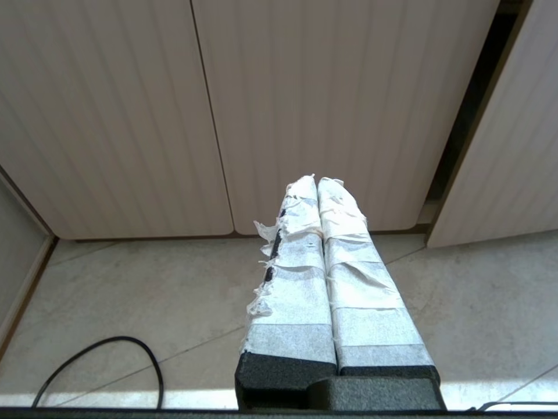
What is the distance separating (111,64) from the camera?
0.576 metres

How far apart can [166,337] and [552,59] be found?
850mm

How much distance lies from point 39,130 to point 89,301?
38.8cm

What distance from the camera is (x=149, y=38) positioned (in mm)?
546

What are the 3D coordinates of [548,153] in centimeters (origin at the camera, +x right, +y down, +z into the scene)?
(52.8, -10.9, 73.1)

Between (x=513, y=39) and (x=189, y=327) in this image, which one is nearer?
(x=513, y=39)

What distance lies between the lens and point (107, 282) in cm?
87.6

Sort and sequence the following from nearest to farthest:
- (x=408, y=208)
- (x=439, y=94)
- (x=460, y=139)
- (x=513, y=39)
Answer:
(x=513, y=39)
(x=439, y=94)
(x=460, y=139)
(x=408, y=208)

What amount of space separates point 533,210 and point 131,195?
899 mm

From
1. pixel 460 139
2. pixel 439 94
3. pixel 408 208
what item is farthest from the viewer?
pixel 408 208

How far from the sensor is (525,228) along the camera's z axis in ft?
2.949

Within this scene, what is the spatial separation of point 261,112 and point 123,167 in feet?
0.970

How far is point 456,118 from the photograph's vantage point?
70.5 cm

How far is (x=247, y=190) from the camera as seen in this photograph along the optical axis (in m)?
0.789

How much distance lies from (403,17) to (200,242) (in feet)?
2.150

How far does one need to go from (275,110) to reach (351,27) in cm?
17.7

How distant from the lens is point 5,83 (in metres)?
0.596

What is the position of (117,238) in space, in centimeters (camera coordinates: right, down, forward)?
(-40.7, 7.3, 95.7)

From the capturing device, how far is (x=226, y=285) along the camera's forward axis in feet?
2.835

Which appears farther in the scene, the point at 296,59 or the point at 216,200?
the point at 216,200

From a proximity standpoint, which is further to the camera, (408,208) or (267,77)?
(408,208)

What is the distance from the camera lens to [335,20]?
1.745 ft

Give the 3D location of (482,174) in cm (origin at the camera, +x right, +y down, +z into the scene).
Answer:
(41.8, -7.1, 77.3)
